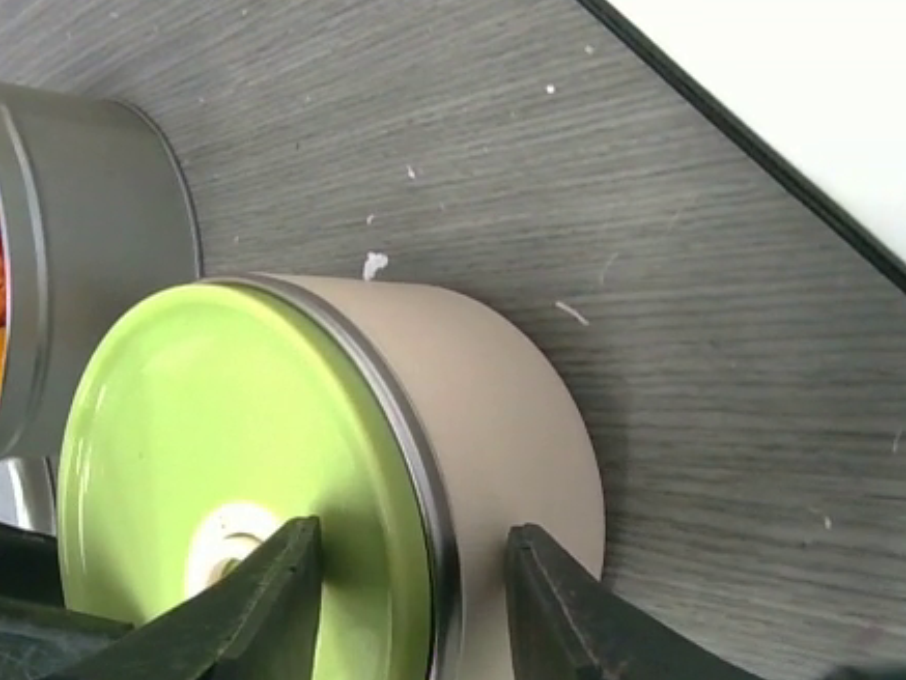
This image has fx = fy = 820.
Operator: What's the camera depth reading for the lime-green lid?
Robot: It's roughly 16.4 cm from the lens.
Operator: Side offset from my fingertips to the lime-green lid?
Robot: Roughly 3.9 cm to the left for the lime-green lid.
